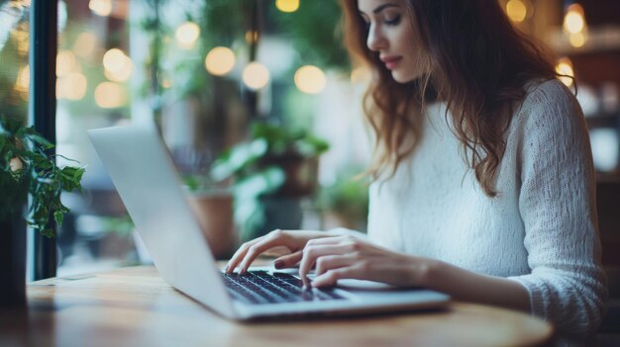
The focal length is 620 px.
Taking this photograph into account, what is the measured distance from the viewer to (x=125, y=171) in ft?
3.01

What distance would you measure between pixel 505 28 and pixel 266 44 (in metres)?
3.74

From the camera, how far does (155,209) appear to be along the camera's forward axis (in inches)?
33.8

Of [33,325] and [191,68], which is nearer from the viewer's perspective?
[33,325]

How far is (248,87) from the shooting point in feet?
12.6

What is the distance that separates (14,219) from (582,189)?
922 millimetres

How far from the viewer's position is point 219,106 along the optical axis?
377 cm

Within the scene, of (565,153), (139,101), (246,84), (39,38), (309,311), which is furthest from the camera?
(246,84)

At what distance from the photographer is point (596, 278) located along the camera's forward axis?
1.04m

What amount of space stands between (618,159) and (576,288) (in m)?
4.65

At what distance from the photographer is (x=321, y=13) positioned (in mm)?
3617

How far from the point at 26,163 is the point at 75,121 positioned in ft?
5.38

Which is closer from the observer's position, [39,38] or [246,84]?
[39,38]

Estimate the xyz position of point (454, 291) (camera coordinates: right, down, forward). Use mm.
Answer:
(217, 177, 925)

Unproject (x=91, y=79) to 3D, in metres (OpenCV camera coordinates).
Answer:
(-0.93, -0.40, 2.63)

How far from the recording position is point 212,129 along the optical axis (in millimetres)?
3729

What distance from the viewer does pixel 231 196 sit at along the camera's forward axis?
3.13 metres

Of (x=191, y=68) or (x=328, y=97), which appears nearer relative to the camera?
(x=191, y=68)

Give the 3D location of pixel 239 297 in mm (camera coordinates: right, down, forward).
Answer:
(-97, 169, 841)

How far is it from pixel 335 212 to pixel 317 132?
51.9 inches

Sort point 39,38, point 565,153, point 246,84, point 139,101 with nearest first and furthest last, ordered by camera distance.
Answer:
point 565,153 → point 39,38 → point 139,101 → point 246,84

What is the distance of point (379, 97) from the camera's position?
1.66 meters

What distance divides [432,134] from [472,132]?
0.88ft
